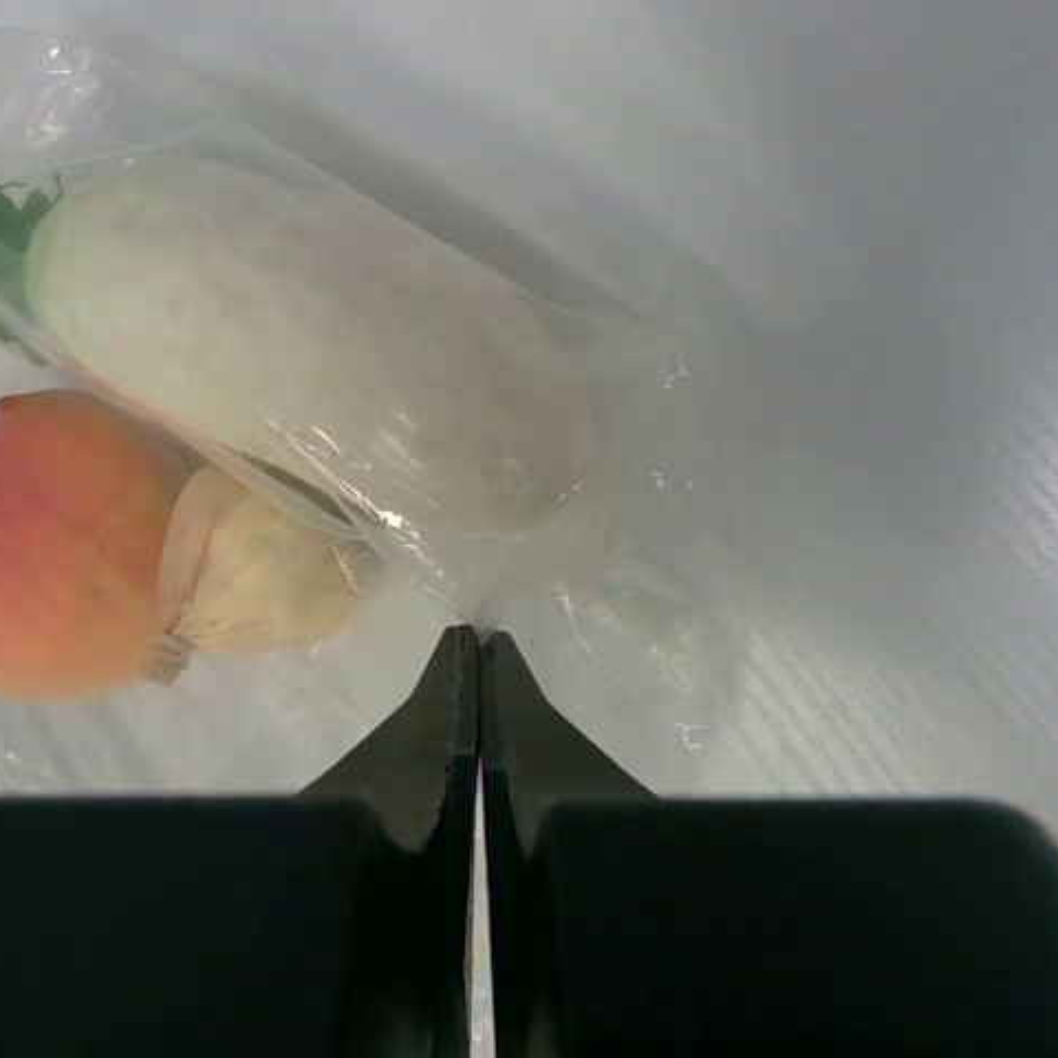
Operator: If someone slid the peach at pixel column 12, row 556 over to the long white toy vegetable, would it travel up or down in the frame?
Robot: up
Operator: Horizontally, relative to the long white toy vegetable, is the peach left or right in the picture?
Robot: left
